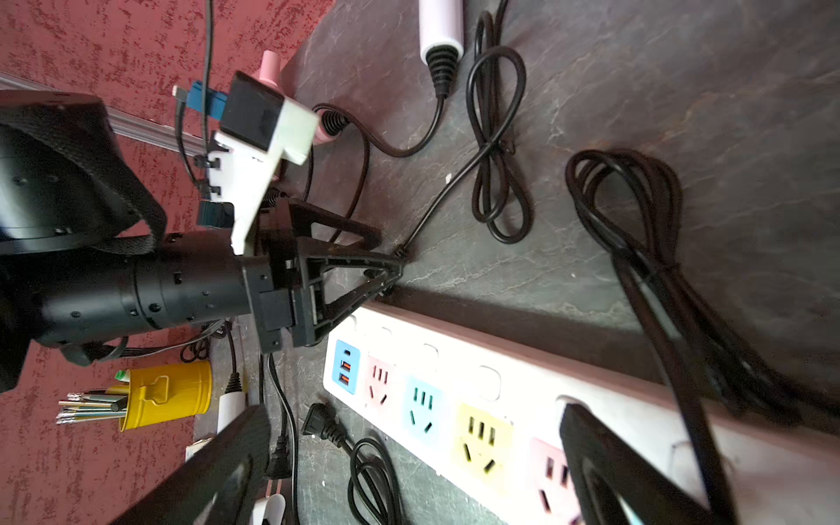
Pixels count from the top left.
What left-right and up-down translation of the end effector aligns it with the black plug @ (322, 425), leaving depth alone, in millimetres? No need to be exact. Leave out the unit. Count right and down as positive.
(-91, 174)

How far does the arm still need to advance before the fingertips are even with the black plug @ (322, 425), in millimetres? No need to be exact. Leave out the unit.
123

